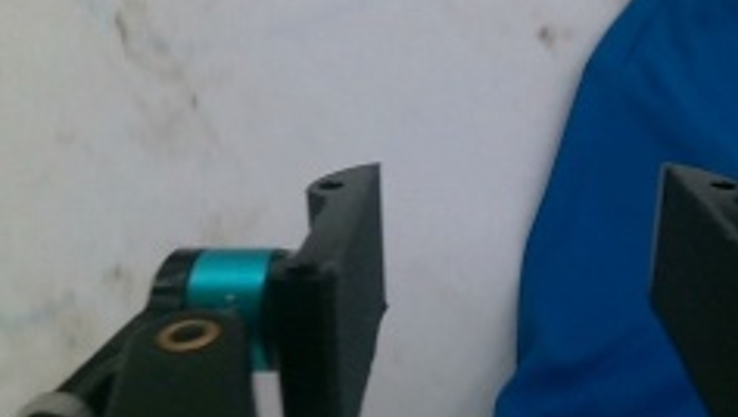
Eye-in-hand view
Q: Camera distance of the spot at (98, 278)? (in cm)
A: 15.4 centimetres.
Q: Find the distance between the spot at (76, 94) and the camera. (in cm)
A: 18.2 centimetres.
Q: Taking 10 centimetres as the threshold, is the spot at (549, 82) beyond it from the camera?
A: Yes.
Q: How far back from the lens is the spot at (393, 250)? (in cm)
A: 16.6 centimetres.
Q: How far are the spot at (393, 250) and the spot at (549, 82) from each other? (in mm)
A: 82 millimetres.
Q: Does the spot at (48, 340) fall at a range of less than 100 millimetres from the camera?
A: No.
